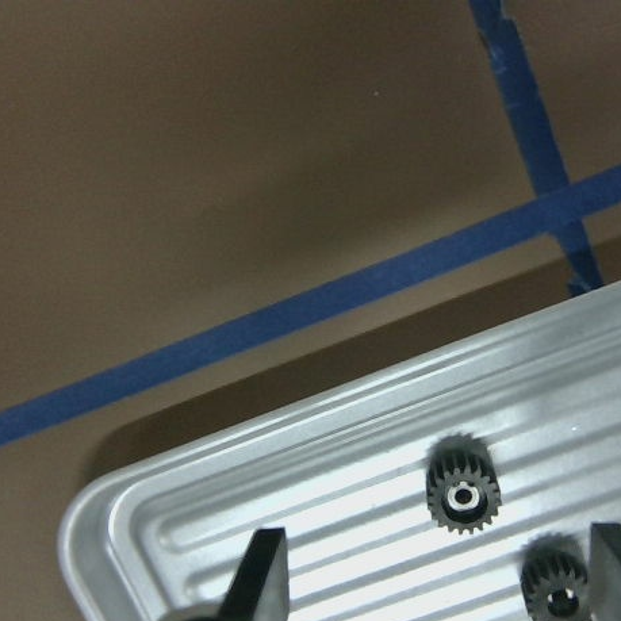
Which side of centre would the bearing gear at (463,494) appear on in a copy of this photo wrongly mirrored left-to-right twice, right or left?
Right
Turning the camera which way, left or right, would fail to move the bearing gear at (463,494) toward the centre of the frame?
Left
